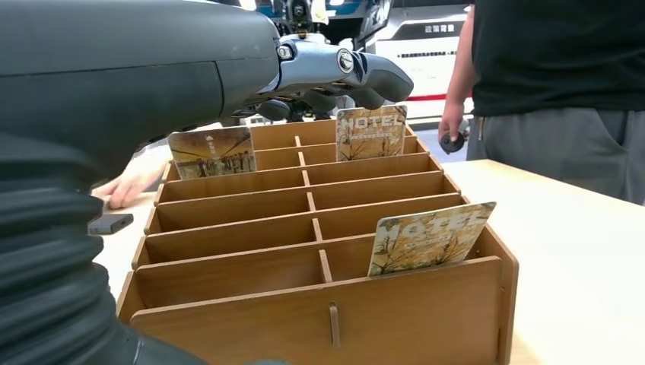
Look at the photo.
the spot at pixel column 371, row 139 depth from viewpoint ... 183mm
